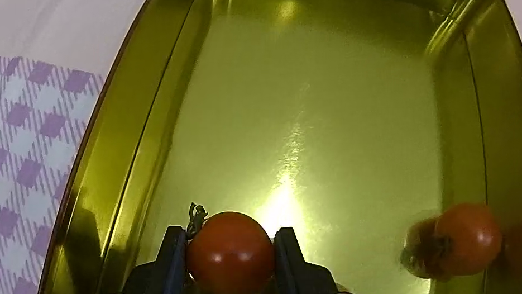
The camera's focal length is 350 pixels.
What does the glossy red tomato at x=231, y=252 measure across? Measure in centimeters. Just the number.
2.9
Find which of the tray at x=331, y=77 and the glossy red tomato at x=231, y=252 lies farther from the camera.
tray
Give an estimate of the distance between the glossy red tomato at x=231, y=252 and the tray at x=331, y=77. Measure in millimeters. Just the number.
104
